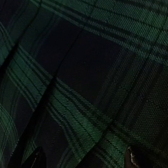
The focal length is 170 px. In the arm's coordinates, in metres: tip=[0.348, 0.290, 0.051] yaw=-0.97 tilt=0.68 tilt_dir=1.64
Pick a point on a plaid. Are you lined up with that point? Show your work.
Plaid: at (96, 58)
Spot straight below the gripper: (100, 139)
Error right in the image ≈ -0.009 m
Error up in the image ≈ 0.054 m
Image right, in the arm's axes = (cos(yaw), sin(yaw)) = (cos(-0.97), sin(-0.97)) = (0.565, -0.825)
Image up, in the arm's axes = (-sin(yaw), cos(yaw)) = (0.825, 0.565)
Move = error right × image right + error up × image up = -0.009 × (0.565, -0.825) + 0.054 × (0.825, 0.565) = (0.039, 0.038) m
New position = tip + move = (0.348, 0.290) + (0.039, 0.038) = (0.387, 0.328) m
Distance to move = √(0.039² + 0.038²) = 0.054 m
Lined up (within 0.02 m)? 0.054 ≥ 0.02, so no
